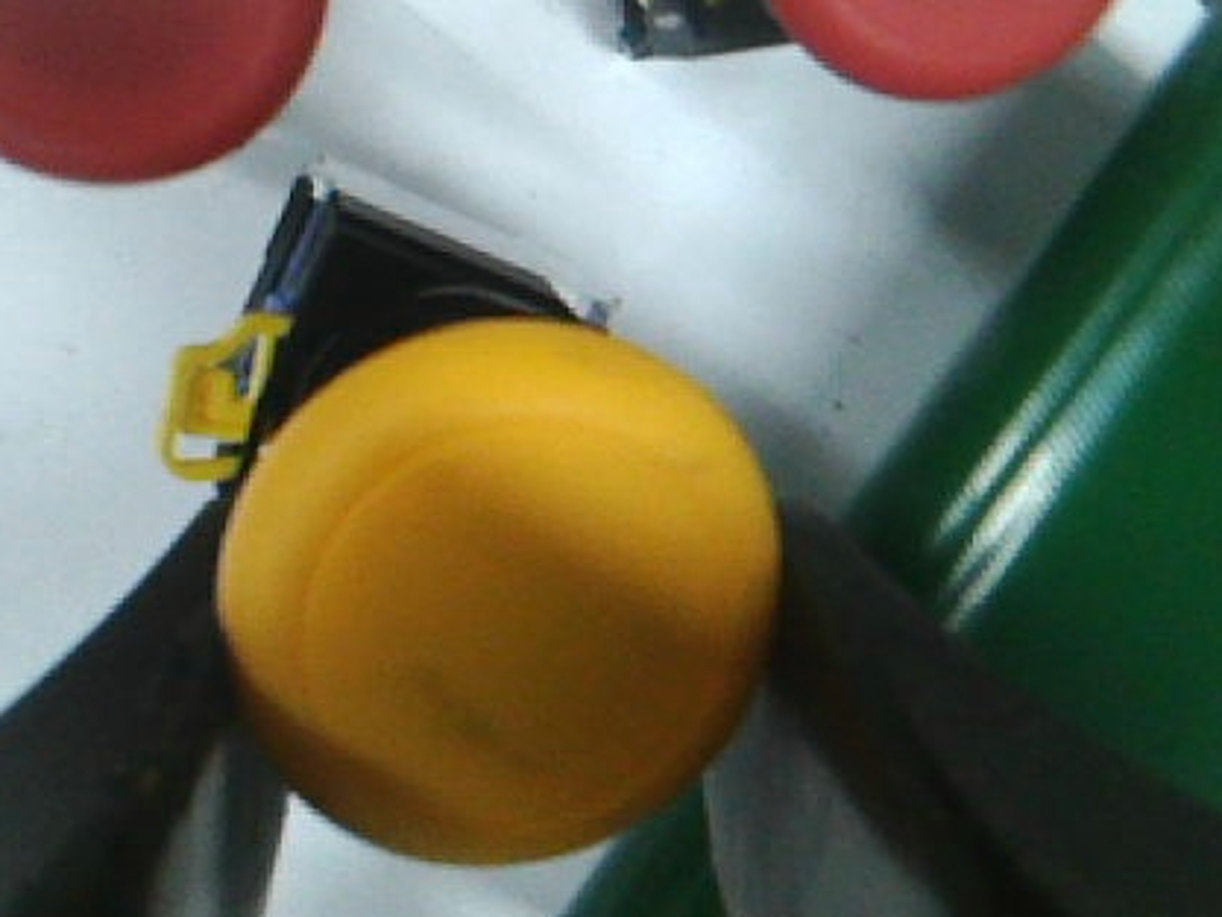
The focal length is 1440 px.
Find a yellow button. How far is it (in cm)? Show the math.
Pixel: (499, 593)
Edge pixels: (237, 663), (771, 516)
Apparent size = sqrt((771 - 237)**2 + (663 - 516)**2) = 554 px
Physical size ~ 3.7 cm
Distance = focal length * physical size / apparent size = 1440 * 3.7 / 554 = 9.6 cm
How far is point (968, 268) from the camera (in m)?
0.22
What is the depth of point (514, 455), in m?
0.09
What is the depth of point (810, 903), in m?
0.06
